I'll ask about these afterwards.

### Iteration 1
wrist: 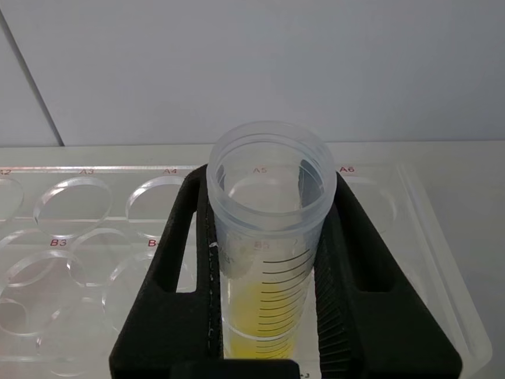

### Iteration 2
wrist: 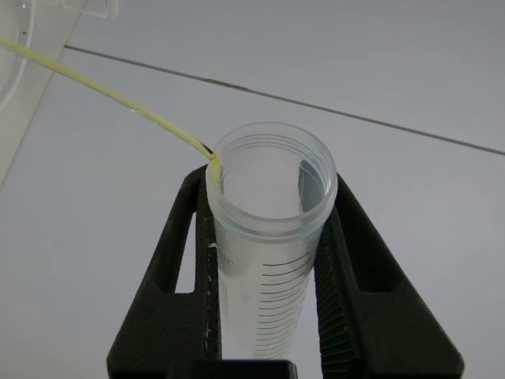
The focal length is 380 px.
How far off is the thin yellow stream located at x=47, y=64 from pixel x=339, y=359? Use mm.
342

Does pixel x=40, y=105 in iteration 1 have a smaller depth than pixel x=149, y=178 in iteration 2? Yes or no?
Yes.

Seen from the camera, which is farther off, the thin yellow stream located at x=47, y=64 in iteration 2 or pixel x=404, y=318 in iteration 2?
thin yellow stream located at x=47, y=64 in iteration 2

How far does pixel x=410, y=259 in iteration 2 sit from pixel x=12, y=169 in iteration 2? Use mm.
375

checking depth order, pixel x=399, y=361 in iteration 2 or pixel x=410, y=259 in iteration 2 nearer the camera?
pixel x=399, y=361 in iteration 2

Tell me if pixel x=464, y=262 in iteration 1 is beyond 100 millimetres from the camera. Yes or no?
Yes.

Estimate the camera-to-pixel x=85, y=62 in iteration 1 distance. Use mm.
228

